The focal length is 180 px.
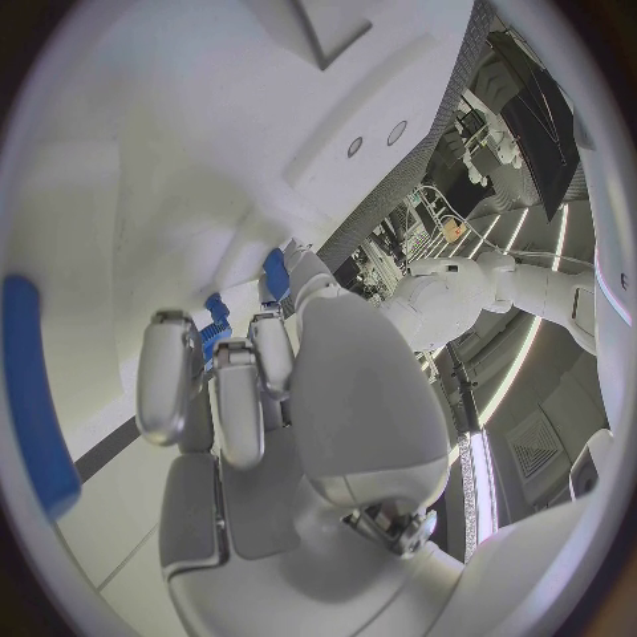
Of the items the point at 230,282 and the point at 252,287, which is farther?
the point at 252,287

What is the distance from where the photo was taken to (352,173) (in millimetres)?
121

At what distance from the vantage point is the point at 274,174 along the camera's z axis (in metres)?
0.075

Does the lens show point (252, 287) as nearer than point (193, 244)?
No

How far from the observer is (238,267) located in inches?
4.56

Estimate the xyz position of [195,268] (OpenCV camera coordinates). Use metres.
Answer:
(-0.061, -0.021, 0.082)

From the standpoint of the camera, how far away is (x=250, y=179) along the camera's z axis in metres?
0.068

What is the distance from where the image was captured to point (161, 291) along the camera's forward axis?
70 mm

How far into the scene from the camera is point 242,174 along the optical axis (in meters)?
0.063

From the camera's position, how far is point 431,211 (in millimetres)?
3160

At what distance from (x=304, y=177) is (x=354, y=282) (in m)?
1.803

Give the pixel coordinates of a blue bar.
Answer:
[32,393]

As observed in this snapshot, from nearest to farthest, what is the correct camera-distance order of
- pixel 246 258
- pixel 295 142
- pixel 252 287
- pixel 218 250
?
1. pixel 295 142
2. pixel 218 250
3. pixel 246 258
4. pixel 252 287

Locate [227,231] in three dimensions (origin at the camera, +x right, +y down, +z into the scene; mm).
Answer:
(-43, -35, 81)

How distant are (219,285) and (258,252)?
0.033 metres

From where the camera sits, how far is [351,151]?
3.77 inches

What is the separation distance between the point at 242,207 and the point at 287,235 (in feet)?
0.188

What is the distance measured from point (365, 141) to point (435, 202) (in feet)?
14.724
